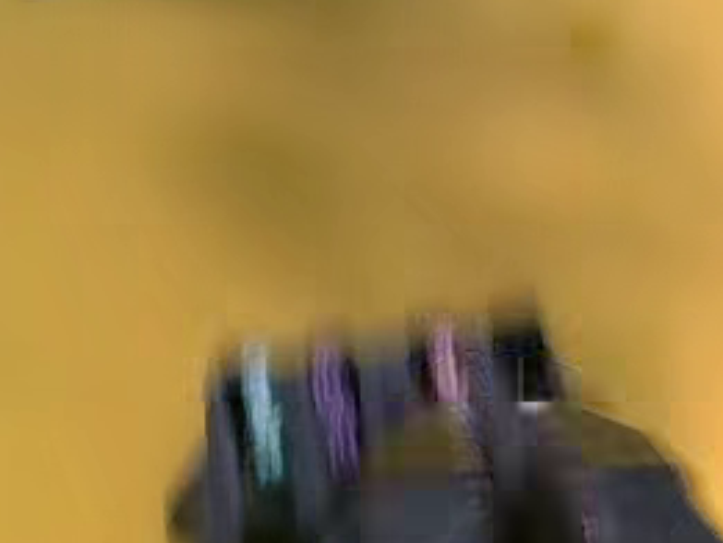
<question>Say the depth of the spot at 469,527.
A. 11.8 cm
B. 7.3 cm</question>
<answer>B</answer>
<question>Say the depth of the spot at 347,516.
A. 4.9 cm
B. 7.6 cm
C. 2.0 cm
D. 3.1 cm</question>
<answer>B</answer>
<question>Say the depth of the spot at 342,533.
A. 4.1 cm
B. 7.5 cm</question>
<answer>B</answer>
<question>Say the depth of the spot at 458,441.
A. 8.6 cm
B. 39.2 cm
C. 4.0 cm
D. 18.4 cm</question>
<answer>A</answer>
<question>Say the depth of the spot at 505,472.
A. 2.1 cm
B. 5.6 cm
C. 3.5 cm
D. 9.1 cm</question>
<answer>D</answer>
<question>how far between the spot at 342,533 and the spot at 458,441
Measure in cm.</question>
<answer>1.5 cm</answer>
